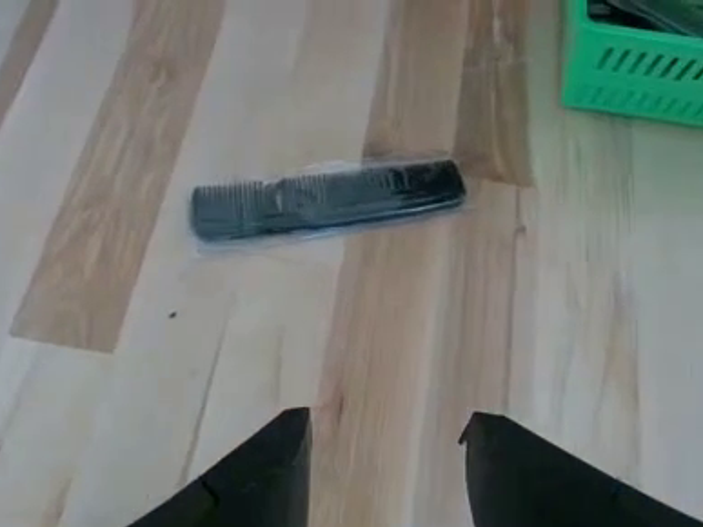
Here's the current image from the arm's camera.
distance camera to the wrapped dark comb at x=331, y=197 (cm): 27.6
